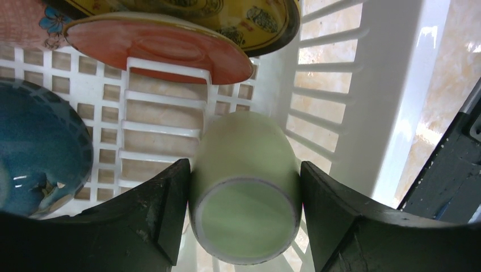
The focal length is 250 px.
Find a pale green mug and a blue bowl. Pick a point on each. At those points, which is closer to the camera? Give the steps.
Pale green mug: at (244, 198), depth ≈ 11.3 cm
Blue bowl: at (45, 141), depth ≈ 17.5 cm
Depths: 11.3 < 17.5
Closer: pale green mug
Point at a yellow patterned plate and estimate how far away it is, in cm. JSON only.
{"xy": [259, 22], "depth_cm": 16.3}
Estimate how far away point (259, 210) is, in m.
0.12
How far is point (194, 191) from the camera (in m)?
0.12
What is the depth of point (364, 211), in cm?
7.5
